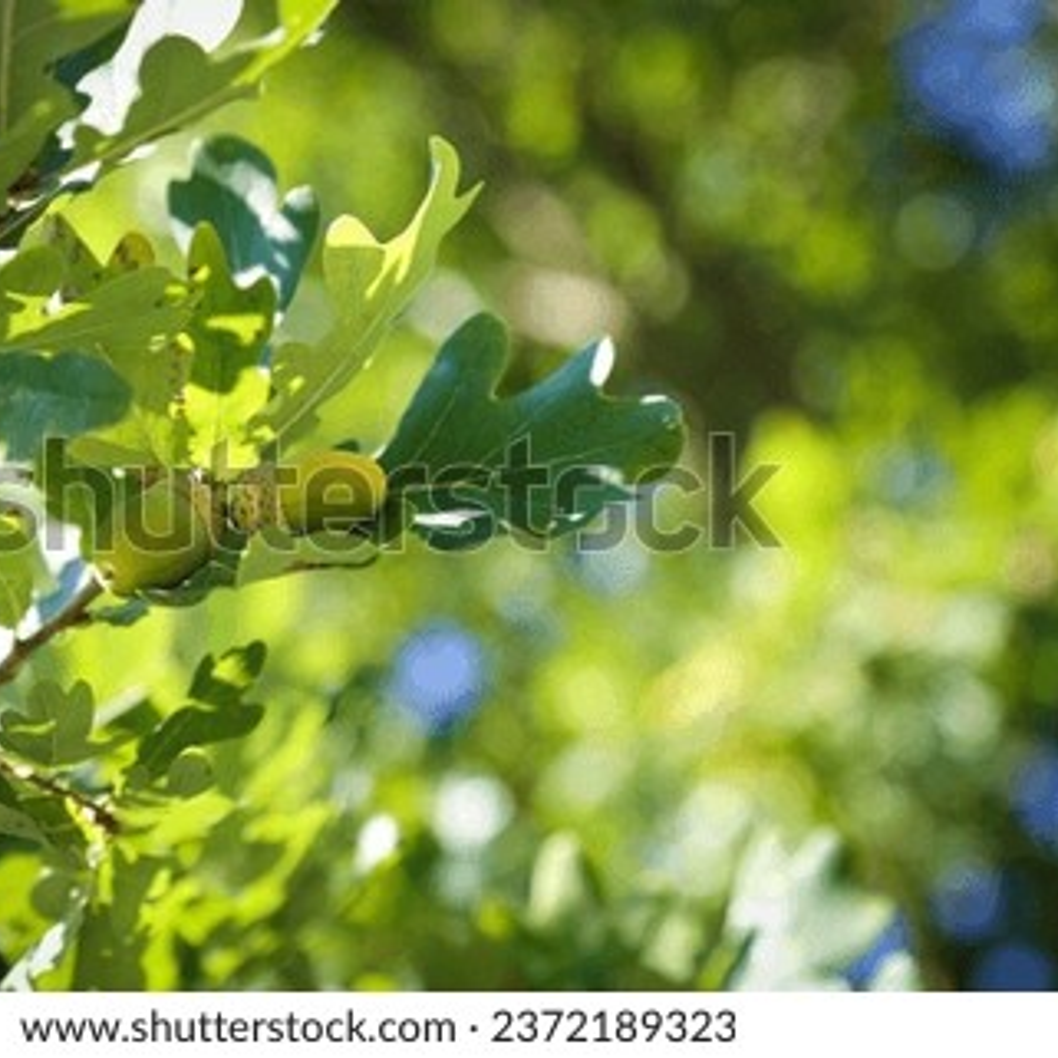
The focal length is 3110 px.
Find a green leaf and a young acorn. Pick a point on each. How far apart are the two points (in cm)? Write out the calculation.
Green leaf: at (364, 298), depth ≈ 57.1 cm
Young acorn: at (156, 535), depth ≈ 57.0 cm
Difference across the image ≈ 5.8 cm
Depth difference = 57.1 - 57.0 = 0.1 cm
Distance = sqrt(difference across the image^2 + depth difference^2) = sqrt(5.8^2 + 0.1^2) = 5.8 cm
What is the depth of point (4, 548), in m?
0.58
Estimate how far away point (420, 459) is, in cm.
59.7
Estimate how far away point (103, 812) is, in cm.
61.3
